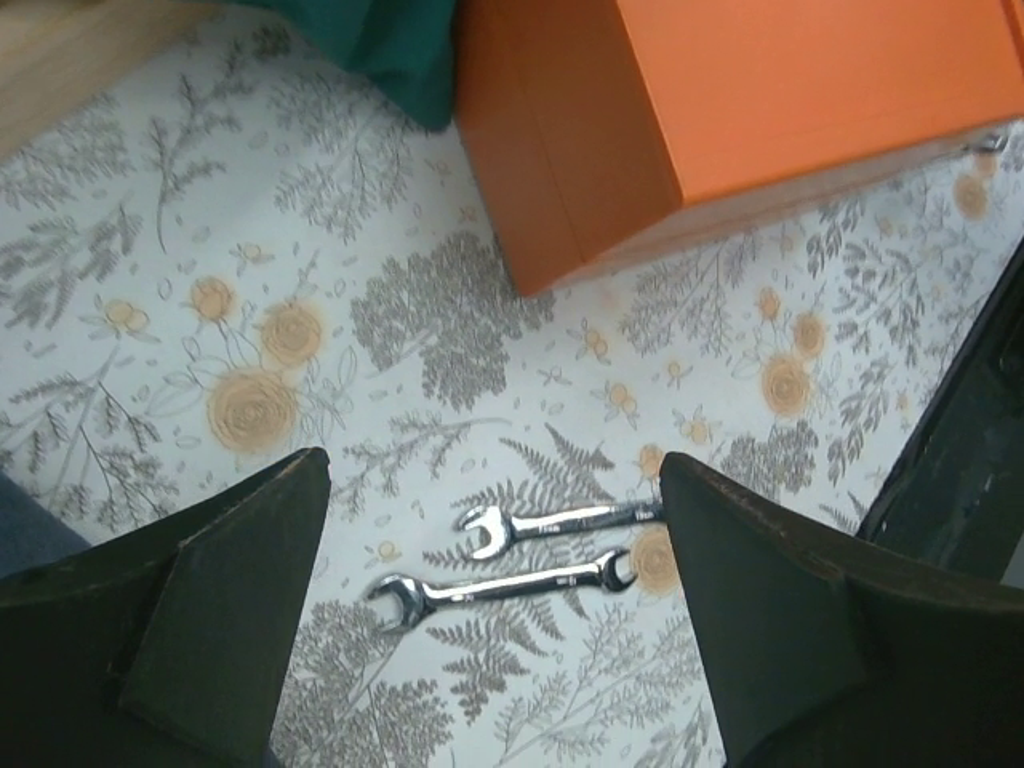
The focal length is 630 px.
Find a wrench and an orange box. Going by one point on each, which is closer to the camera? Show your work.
Wrench: pixel (421, 599), depth ≈ 31.2 cm
Orange box: pixel (634, 128), depth ≈ 22.0 cm
Comparison: 22.0 < 31.2
Answer: orange box
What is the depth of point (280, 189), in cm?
30.8
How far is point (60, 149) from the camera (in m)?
0.275
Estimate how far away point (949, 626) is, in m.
0.055
